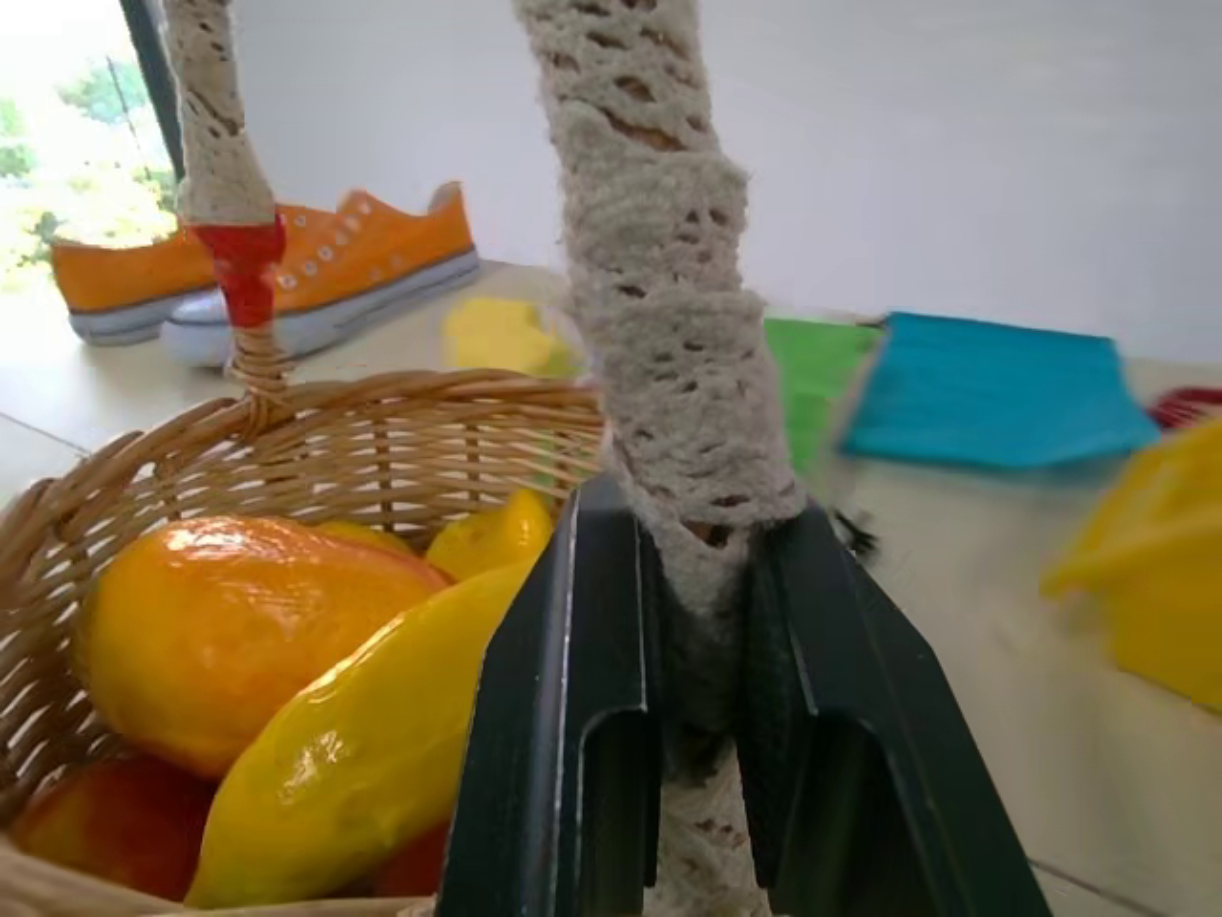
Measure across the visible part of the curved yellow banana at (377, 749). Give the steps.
Real size ≈ 4.0 cm
Endpoints: (320, 676), (438, 828)
Size in pixels = √((438 − 320)² + (828 − 676)²) = 192 px
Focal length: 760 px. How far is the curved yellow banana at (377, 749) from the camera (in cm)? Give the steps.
Depth = focal length × real size ÷ size in pixels = 760 × 4.0 ÷ 192 = 15.8 cm
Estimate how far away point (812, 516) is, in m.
0.071
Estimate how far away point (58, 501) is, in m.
0.215
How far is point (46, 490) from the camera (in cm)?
21.4
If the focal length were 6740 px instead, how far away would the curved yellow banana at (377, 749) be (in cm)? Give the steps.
Depth = focal length × real size ÷ size in pixels = 6740 × 4.0 ÷ 192 = 140.4 cm
